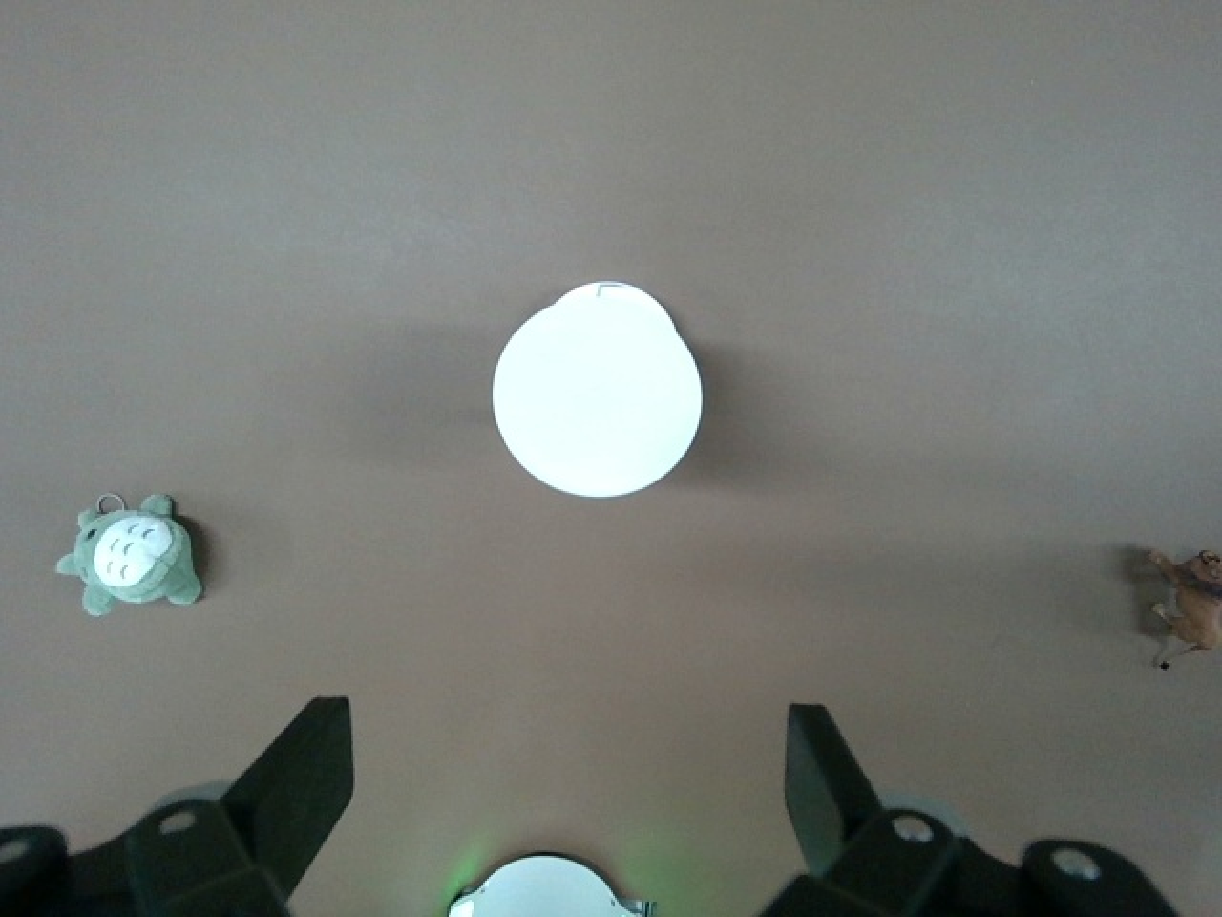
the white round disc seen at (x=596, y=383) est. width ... 11.3 cm
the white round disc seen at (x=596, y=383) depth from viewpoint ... 40.7 cm
